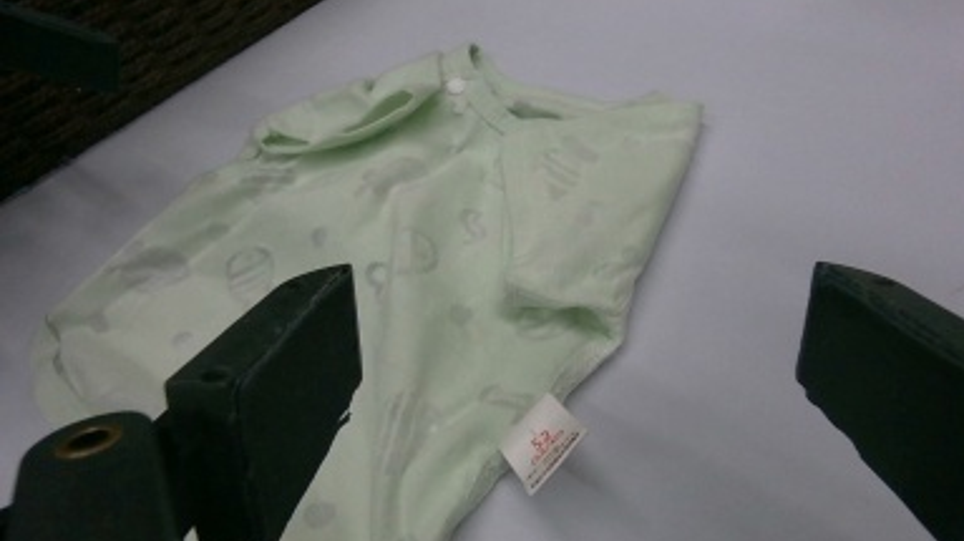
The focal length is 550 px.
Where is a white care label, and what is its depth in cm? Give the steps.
Position in the image: (539, 444)
Opposite edges: (515, 468), (570, 413)
Apparent size = √((570 − 515)² + (468 − 413)²) = 78 px
Real size ≈ 2.1 cm
Depth = focal length × real size ÷ apparent size = 550 × 2.1 ÷ 78 = 14.8 cm
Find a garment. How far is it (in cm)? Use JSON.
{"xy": [456, 179], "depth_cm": 23.5}
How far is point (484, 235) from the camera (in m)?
0.21
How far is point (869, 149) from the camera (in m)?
0.21
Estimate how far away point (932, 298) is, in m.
0.16
